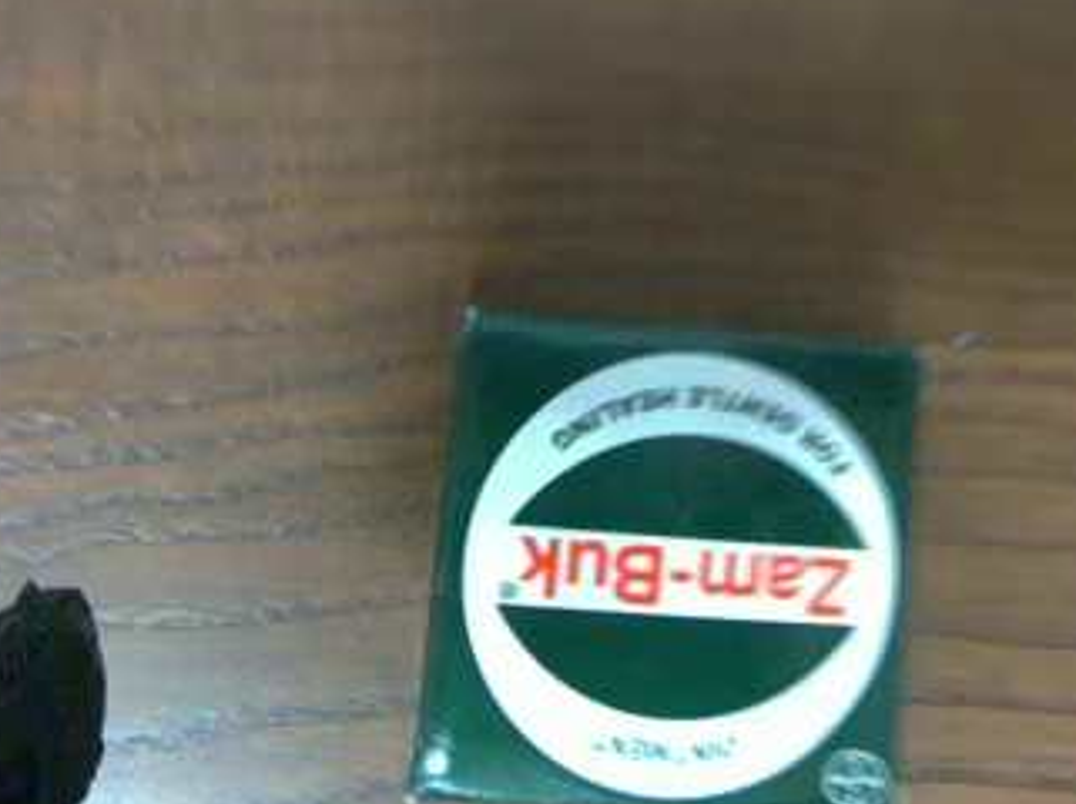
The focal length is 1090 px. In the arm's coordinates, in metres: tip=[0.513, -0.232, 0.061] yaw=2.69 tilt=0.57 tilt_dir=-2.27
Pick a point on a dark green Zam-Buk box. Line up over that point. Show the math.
Dark green Zam-Buk box: at (668, 554)
Where the gripper would land: (581, 605)
Error right in the picture ~ 0.011 m
Error up in the picture ~ 0.007 m
Picture right, in the arm's axes = (cos(yaw), sin(yaw)) = (cos(2.69), sin(2.69)) = (-0.900, 0.436)
Picture up, in the arm's axes = (-sin(yaw), cos(yaw)) = (-0.436, -0.900)
Move = error right * picture right + error up * picture up = 0.011 * (-0.900, 0.436) + 0.007 * (-0.436, -0.900) = (-0.013, -0.002) m
New position = tip + move = (0.513, -0.232) + (-0.013, -0.002) = (0.500, -0.234) m
Length of the move = sqrt((-0.013)**2 + (-0.002)**2) = 0.013 m
Lined up already (within 0.02 m)? 0.013 < 0.02, so yes
